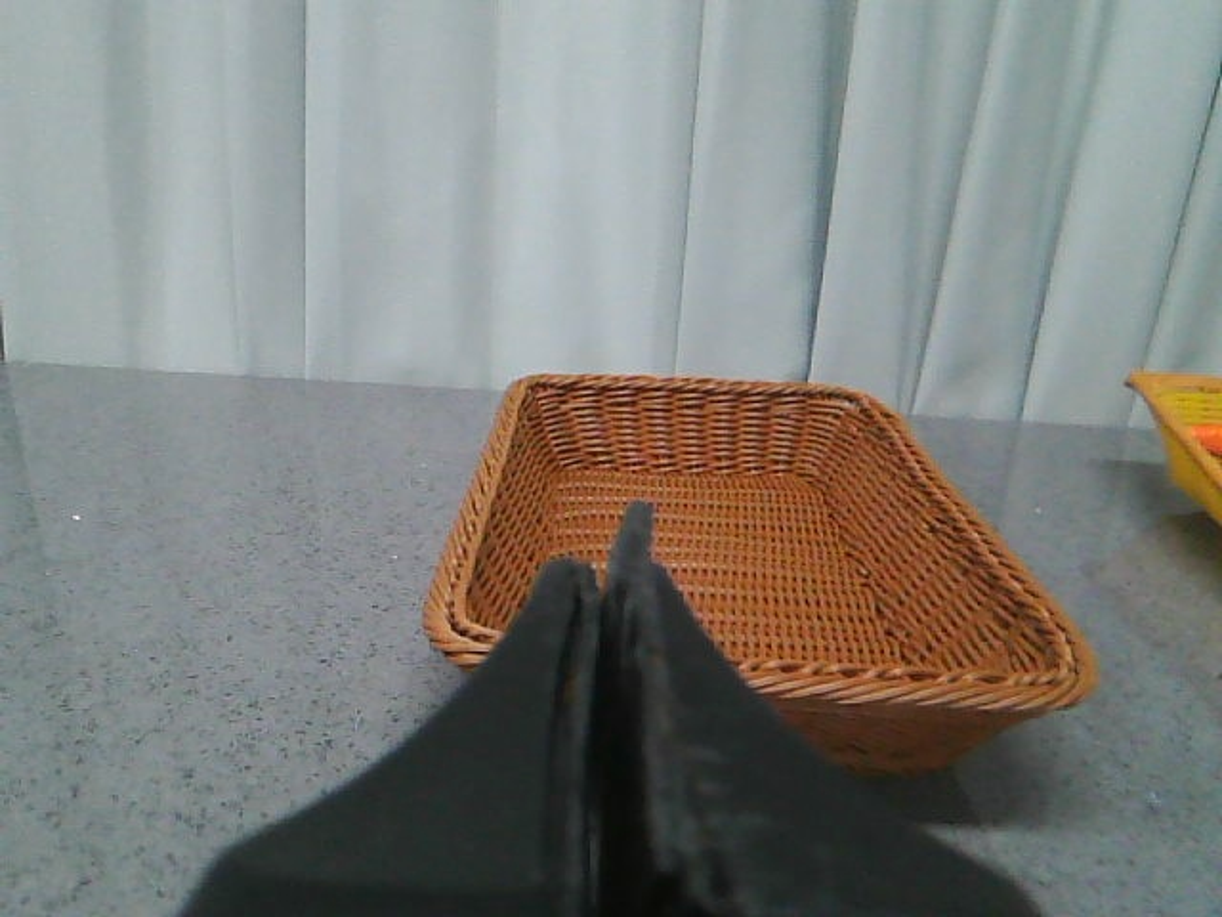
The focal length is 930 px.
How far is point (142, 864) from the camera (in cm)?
30.5
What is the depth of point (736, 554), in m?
0.512
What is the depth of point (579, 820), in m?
0.075
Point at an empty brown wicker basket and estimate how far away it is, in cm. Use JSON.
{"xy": [898, 677], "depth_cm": 31.7}
